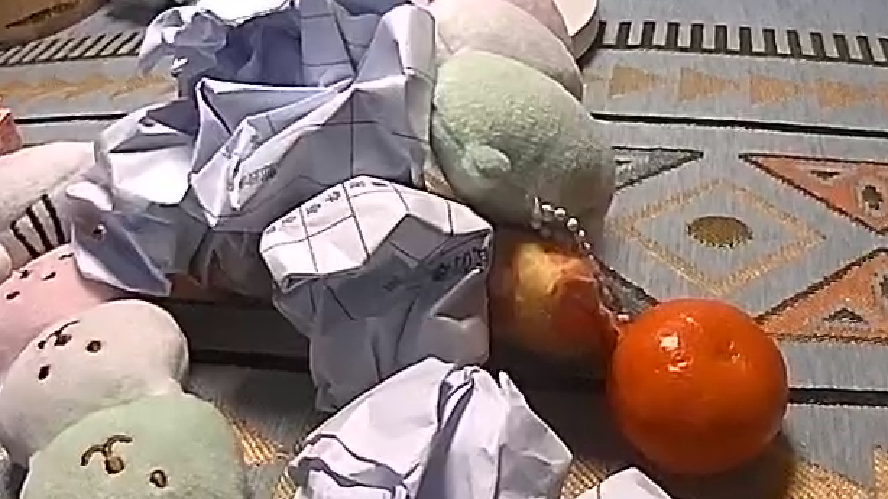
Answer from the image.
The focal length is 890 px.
1. Hey, how wide's the orange at (699, 381)?
Options: 37 mm | 61 mm
37 mm
